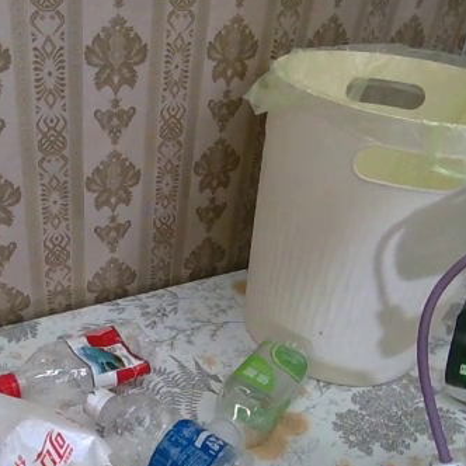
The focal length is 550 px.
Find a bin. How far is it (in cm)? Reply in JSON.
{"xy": [400, 149], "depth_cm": 43.6}
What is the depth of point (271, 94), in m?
0.514
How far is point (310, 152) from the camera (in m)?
0.495
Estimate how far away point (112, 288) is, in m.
0.706
